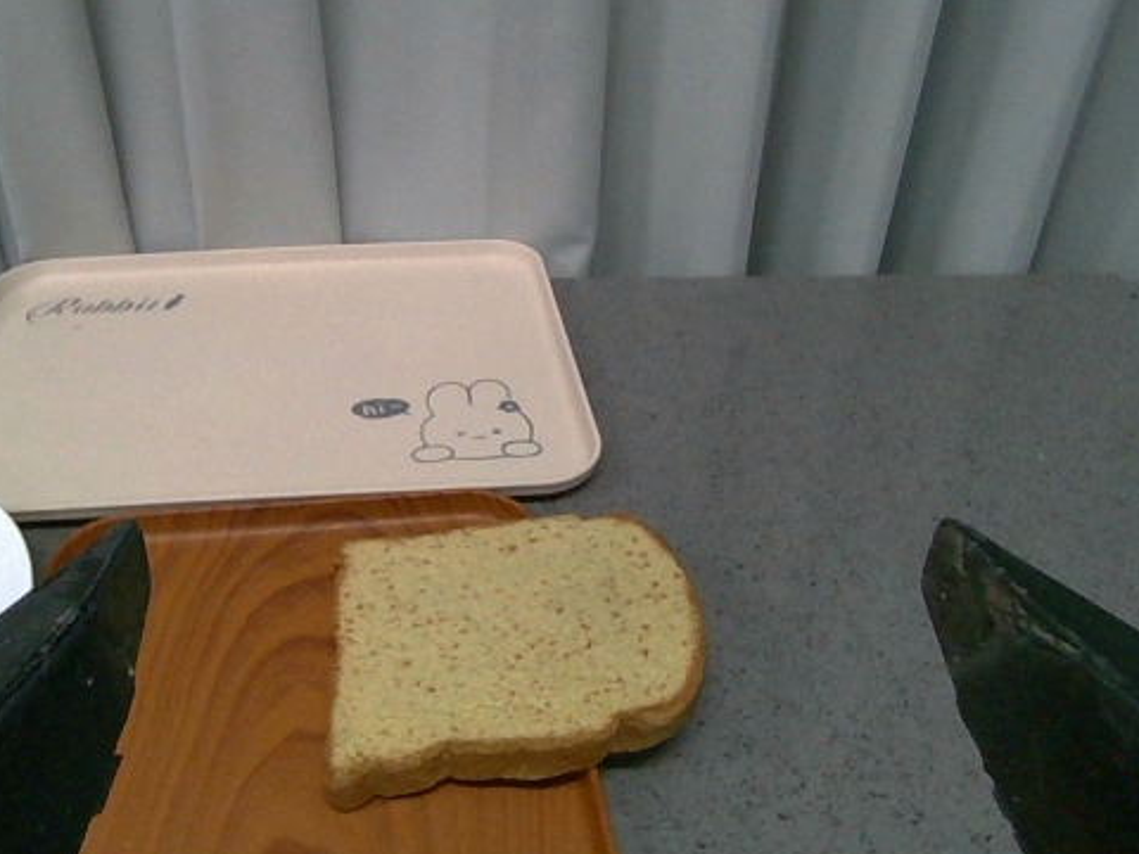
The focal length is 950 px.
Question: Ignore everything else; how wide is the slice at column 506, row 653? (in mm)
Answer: 139 millimeters

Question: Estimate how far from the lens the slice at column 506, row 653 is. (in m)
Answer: 0.354 meters

